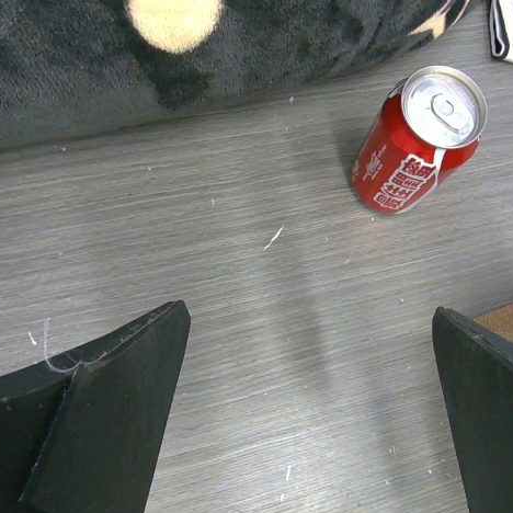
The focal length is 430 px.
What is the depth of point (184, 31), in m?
0.207
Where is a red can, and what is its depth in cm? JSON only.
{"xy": [414, 144], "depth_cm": 25.3}
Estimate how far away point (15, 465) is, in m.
0.064
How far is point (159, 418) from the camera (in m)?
0.124
